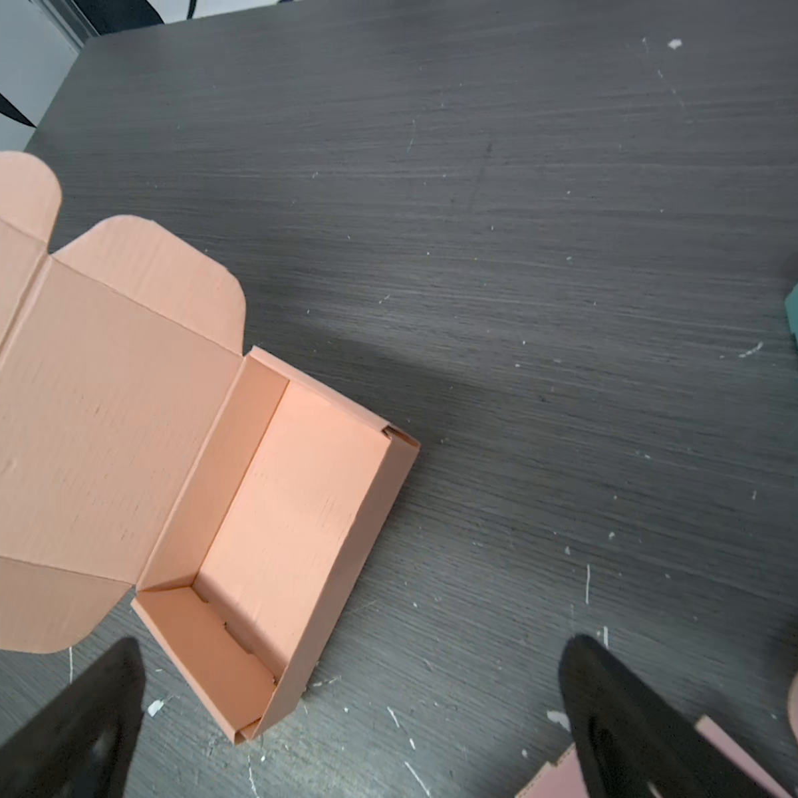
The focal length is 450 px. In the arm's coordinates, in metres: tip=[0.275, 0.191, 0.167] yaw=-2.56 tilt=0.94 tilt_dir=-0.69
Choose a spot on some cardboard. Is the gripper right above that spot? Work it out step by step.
Cardboard: pixel (125, 455)
Spot straight below the gripper: (469, 631)
Gap right in the picture ≈ -0.157 m
Gap up in the picture ≈ 0.082 m
Picture right, in the arm's axes = (cos(yaw), sin(yaw)) = (cos(-2.56), sin(-2.56)) = (-0.836, -0.549)
Picture up, in the arm's axes = (-sin(yaw), cos(yaw)) = (0.549, -0.836)
Move = gap right × picture right + gap up × picture up = -0.157 × (-0.836, -0.549) + 0.082 × (0.549, -0.836) = (0.176, 0.018) m
Target = tip + move = (0.275, 0.191) + (0.176, 0.018) = (0.451, 0.209) m
Length of the move = √(0.176² + 0.018²) = 0.177 m
Lined up (within 0.02 m)? 0.177 ≥ 0.02, so no
